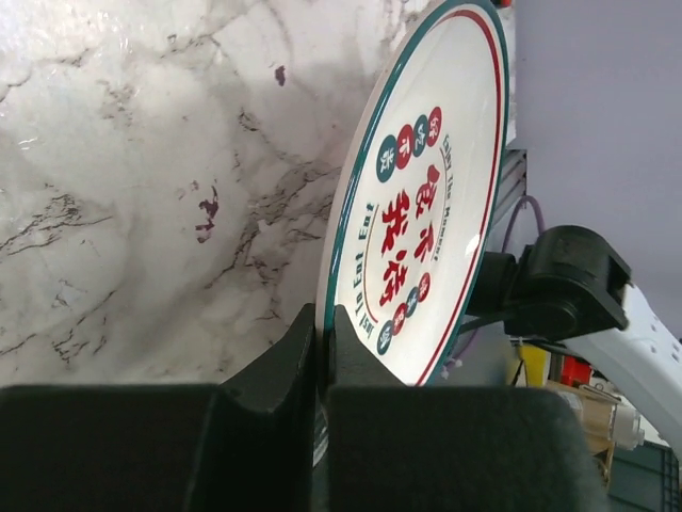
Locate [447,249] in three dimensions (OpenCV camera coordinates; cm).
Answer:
(6.5, -0.8, 26.2)

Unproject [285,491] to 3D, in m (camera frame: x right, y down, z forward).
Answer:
(-0.009, 0.037, 0.066)

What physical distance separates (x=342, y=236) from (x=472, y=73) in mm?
128

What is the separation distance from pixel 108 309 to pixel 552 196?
2.031 ft

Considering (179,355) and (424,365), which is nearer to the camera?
(179,355)

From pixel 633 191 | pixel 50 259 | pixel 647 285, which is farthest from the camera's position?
pixel 647 285

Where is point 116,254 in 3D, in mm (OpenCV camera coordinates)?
(-85, -3, 154)

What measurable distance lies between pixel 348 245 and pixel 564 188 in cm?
55.9

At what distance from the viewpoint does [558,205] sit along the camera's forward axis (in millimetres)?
616

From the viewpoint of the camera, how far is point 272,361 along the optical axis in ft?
0.31

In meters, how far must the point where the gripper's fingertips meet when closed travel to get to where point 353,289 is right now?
0.02

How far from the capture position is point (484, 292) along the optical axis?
35.7 centimetres

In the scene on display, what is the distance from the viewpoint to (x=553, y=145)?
0.58 metres

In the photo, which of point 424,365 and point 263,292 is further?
point 424,365

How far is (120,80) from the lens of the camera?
148 millimetres

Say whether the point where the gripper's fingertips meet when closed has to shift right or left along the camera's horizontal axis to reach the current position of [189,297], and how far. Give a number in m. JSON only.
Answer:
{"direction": "left", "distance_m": 0.062}

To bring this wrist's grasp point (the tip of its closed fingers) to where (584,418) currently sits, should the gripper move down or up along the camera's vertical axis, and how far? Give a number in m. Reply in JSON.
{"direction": "down", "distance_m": 0.282}

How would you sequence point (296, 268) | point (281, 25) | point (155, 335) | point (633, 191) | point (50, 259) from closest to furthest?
point (50, 259) < point (155, 335) < point (281, 25) < point (296, 268) < point (633, 191)

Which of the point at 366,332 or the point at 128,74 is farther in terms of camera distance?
the point at 366,332

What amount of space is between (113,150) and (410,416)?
15.5 centimetres

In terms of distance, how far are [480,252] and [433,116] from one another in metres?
0.12

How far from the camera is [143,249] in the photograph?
0.16 m

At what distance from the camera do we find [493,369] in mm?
611

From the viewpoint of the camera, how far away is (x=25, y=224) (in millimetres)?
130

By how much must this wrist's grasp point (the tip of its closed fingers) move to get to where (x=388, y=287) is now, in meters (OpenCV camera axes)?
(0.028, -0.006, 0.051)

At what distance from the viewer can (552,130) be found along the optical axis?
57.7cm

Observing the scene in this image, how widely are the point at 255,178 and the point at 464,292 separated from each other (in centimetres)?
15.5
